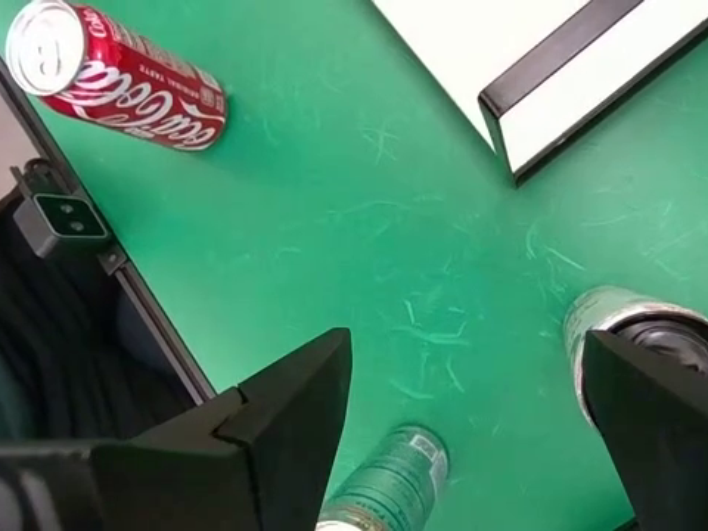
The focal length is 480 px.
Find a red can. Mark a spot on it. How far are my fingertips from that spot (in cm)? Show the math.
Where the fingertips would meet: pixel (474, 351), depth ≈ 10.9 cm
Red can: pixel (101, 74), depth ≈ 27.2 cm
Forward = object depth - fingertip depth = 27.2 - 10.9 = 16.3 cm
Right of the fingertips ≈ -19.8 cm
Down from the fingertips ≈ -13.1 cm
Distance = √(forward² + right² + down²) = √(16.3² + (-19.8)² + (-13.1)²) = 28.8 cm
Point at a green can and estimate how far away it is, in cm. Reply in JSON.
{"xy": [385, 496], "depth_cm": 25.2}
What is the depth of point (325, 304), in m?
0.367
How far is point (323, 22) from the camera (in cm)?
36.3
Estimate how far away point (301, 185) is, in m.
0.370
